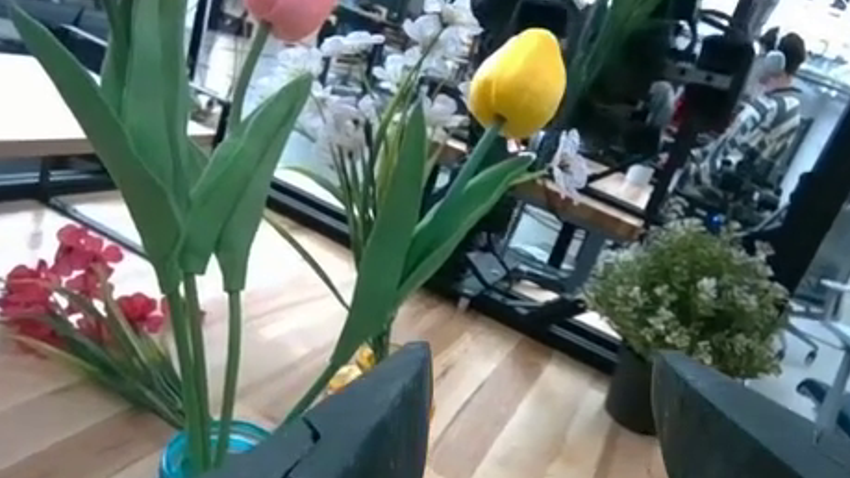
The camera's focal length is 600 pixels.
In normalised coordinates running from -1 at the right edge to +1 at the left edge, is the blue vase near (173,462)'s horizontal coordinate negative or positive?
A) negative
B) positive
B) positive
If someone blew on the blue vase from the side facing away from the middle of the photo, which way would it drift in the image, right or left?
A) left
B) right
B) right
